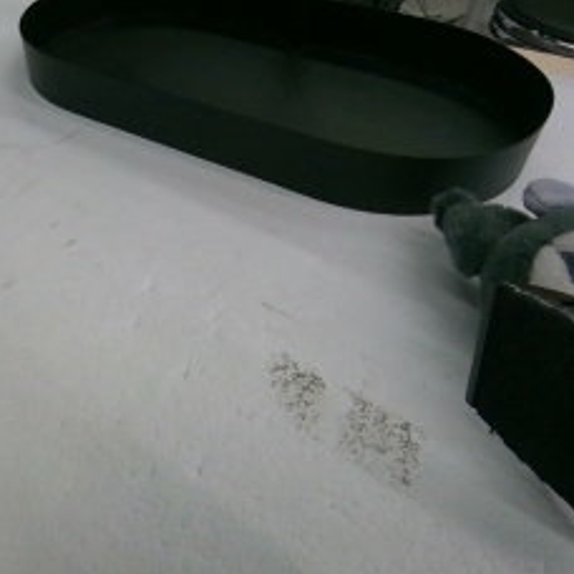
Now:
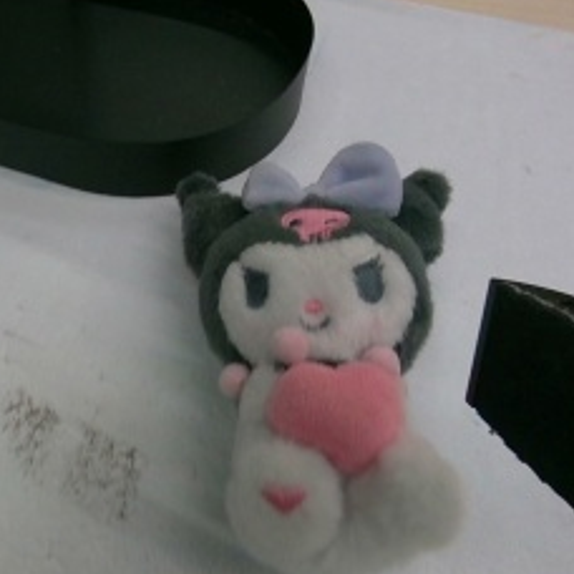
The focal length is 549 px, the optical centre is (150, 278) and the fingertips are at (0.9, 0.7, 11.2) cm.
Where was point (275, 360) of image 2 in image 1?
out of view
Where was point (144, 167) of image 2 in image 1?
[385, 183]
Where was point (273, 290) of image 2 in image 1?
out of view
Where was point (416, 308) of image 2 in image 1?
out of view
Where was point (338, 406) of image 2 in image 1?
out of view
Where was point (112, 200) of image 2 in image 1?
[350, 212]
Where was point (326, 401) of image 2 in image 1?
out of view
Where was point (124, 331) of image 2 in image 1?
[381, 319]
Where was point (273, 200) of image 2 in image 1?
[573, 202]
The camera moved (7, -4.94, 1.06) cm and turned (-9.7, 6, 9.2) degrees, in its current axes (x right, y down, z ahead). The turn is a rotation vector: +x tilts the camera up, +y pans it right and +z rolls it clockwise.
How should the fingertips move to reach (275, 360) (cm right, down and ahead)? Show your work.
Match in image 1: out of view, so can't triangulate
Depth by eye ≈ 13.8 cm
Right of the camera = (x - centre x) × depth / focal length = (275 - 150) × 13.8 / 549 = 3.1 cm
Down from the camera = (y - centre y) × depth / focal length = (360 - 278) × 13.8 / 549 = 2.1 cm
Offset = (right, down, depth) - fingertips = (3.1, 2.1, 13.8) - (0.9, 0.7, 11.2) = (2.2, 1.4, 2.6) cm
If I closed now, would that point be between the fingertips? no
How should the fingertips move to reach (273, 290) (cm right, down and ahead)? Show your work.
Match in image 1: out of view, so can't triangulate
Depth by eye ≈ 14.4 cm
Right of the camera = (x - centre x) × depth / focal length = (273 - 150) × 14.4 / 549 = 3.2 cm
Down from the camera = (y - centre y) × depth / focal length = (290 - 278) × 14.4 / 549 = 0.3 cm
Offset = (right, down, depth) - fingertips = (3.2, 0.3, 14.4) - (0.9, 0.7, 11.2) = (2.3, -0.4, 3.2) cm
If I closed now, would that point be between the fingertips? no
